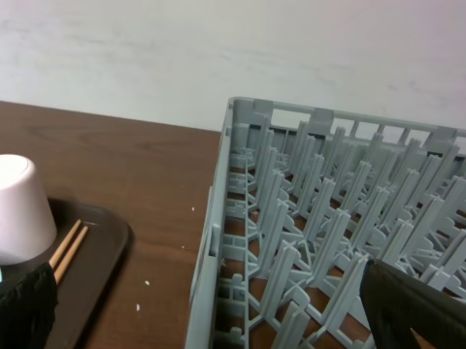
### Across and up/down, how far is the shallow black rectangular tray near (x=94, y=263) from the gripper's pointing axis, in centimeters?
It's 10.4 cm left and 13.5 cm down in the gripper's frame.

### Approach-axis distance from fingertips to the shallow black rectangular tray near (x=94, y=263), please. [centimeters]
Something like 16.8 cm.

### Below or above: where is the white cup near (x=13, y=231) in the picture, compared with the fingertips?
In the picture, the white cup near (x=13, y=231) is above the fingertips.

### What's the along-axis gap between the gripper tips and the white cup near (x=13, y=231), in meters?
The white cup near (x=13, y=231): 0.158 m.

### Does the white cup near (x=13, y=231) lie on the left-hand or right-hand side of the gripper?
Left, judging by the image.

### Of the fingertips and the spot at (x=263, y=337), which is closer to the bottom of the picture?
The spot at (x=263, y=337) is closer to the bottom edge than the fingertips.

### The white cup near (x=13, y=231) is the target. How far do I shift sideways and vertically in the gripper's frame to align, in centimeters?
The alignment correction needed for the white cup near (x=13, y=231) in the tool frame is 16.8 cm left and 9.1 cm down.

